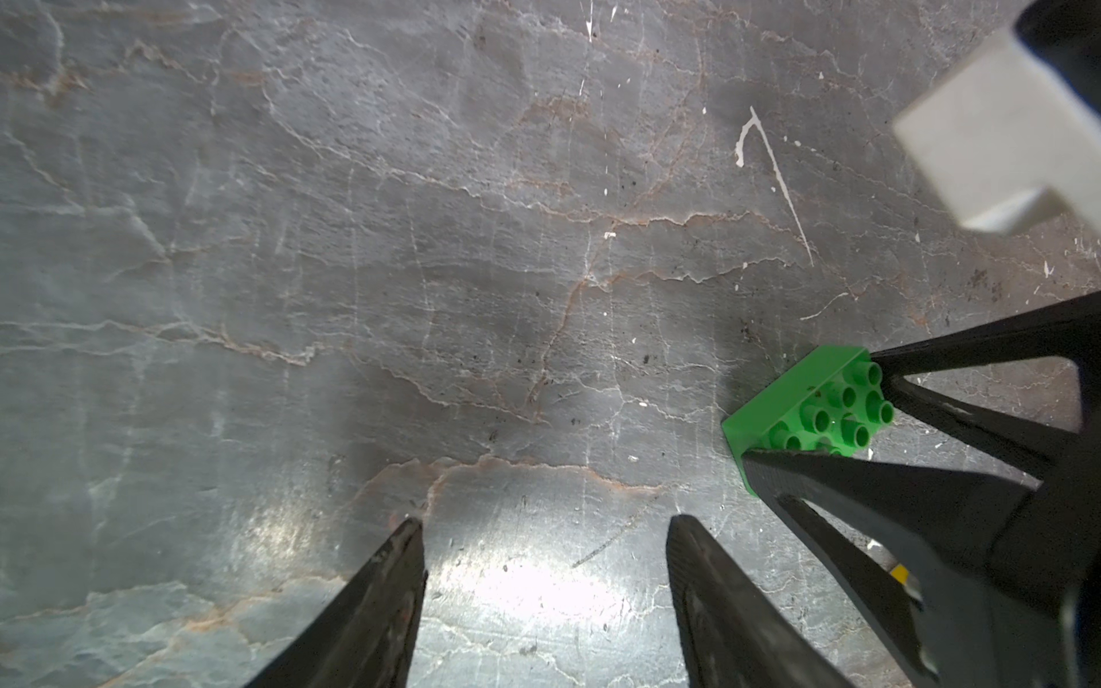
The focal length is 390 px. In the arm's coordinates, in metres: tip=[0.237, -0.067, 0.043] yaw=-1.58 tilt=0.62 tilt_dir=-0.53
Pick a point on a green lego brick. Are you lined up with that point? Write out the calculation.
Green lego brick: at (823, 409)
Going straight down, the gripper lands at: (516, 499)
Offset right in the image ~ 0.115 m
Offset up in the image ~ 0.024 m
Image right, in the arm's axes = (cos(yaw), sin(yaw)) = (cos(-1.58), sin(-1.58)) = (-0.009, -1.000)
Image up, in the arm's axes = (-sin(yaw), cos(yaw)) = (1.000, -0.009)
Move = offset right * image right + offset up * image up = 0.115 * (-0.009, -1.000) + 0.024 * (1.000, -0.009) = (0.023, -0.115) m
Goal = tip + move = (0.237, -0.067) + (0.023, -0.115) = (0.260, -0.182) m
Length of the move = sqrt(0.023**2 + (-0.115)**2) = 0.117 m
Lined up (within 0.02 m)? 0.117 >= 0.02, so no
